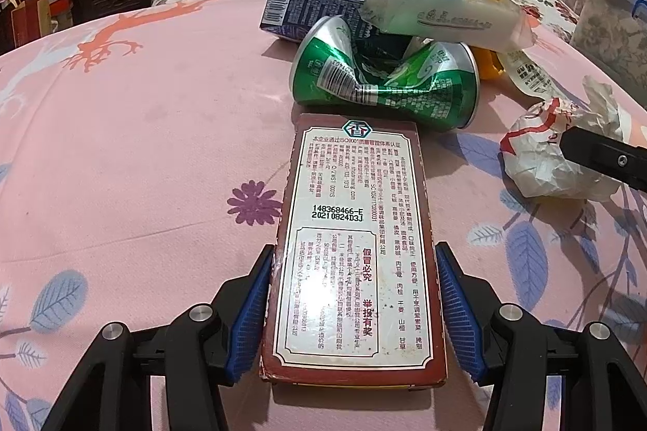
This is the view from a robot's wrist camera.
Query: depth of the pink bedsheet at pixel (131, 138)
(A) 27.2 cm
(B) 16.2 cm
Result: (B) 16.2 cm
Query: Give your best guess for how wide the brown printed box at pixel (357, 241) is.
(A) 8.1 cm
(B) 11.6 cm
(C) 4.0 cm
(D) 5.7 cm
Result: (D) 5.7 cm
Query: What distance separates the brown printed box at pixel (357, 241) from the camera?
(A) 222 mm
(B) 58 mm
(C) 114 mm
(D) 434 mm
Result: (C) 114 mm
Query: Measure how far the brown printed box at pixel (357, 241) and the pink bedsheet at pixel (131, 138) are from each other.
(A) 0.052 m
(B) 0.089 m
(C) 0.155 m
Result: (C) 0.155 m
